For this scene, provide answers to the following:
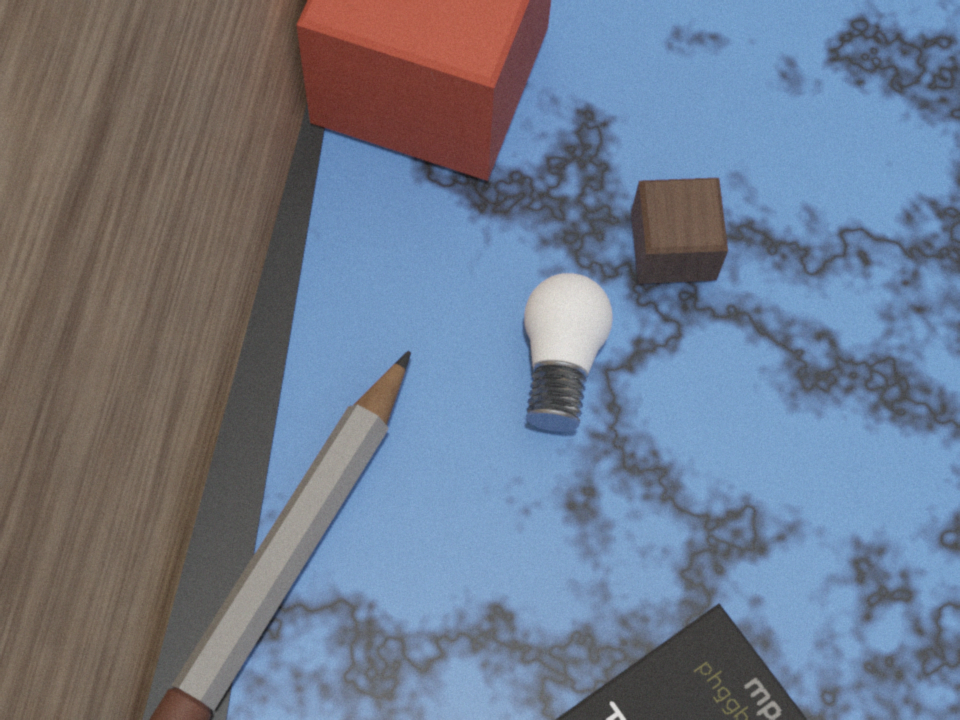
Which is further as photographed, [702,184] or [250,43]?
[702,184]

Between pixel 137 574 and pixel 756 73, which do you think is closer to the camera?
pixel 137 574

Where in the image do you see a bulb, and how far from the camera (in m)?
(563, 346), 0.349 m

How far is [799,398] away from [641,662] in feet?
0.265

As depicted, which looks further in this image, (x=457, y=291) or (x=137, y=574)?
(x=457, y=291)

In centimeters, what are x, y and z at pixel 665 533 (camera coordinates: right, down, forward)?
(4.0, 3.7, 35.2)

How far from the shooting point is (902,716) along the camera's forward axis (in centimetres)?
33.9

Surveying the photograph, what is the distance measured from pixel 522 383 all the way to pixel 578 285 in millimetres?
27

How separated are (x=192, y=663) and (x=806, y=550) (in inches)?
5.13

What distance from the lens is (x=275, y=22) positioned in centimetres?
33.4

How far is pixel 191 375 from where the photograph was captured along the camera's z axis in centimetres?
31.8

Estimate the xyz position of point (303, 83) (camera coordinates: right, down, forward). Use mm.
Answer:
(-40, -63, 377)

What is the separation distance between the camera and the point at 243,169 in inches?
12.99

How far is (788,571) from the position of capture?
350 millimetres

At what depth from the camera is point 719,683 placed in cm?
31.2

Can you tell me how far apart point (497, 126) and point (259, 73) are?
0.060 meters

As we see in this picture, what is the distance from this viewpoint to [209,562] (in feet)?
1.135

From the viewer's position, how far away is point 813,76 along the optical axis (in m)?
0.394
